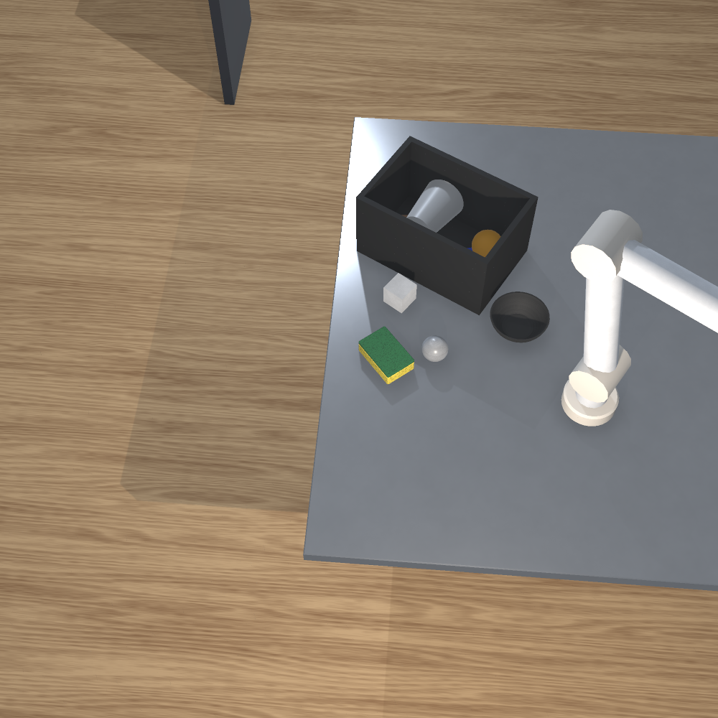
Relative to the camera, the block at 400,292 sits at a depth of 2.1 meters.
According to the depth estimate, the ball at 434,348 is 2.0 meters from the camera.
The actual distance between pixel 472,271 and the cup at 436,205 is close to 0.2 meters.
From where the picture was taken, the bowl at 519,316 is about 2.1 meters away.
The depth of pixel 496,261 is 2.0 meters.
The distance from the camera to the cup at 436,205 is 2.1 meters.
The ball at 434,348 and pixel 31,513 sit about 1.3 meters from each other.
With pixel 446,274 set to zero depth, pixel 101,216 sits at 1.2 meters.
